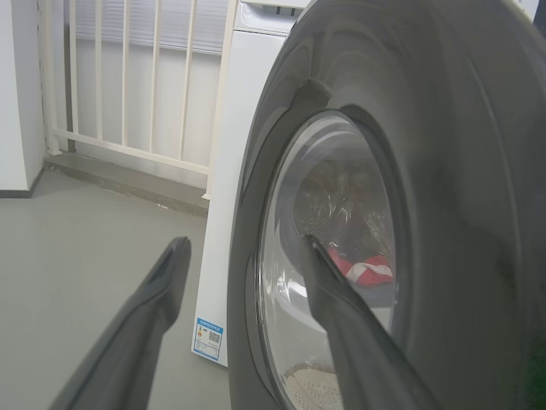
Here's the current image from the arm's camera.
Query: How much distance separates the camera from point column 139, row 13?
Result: That's 1323 mm.
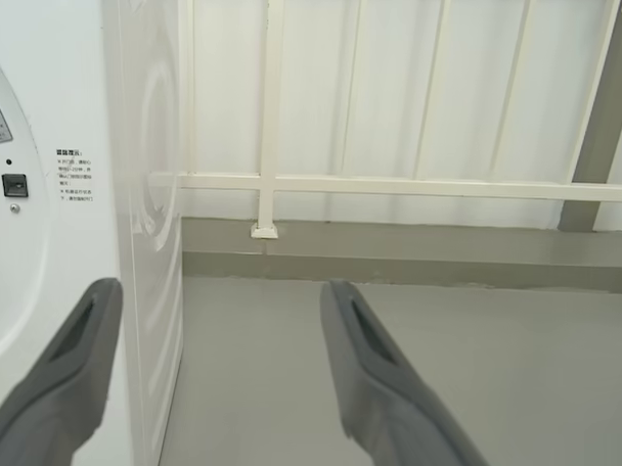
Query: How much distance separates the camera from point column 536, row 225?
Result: That's 1713 mm.
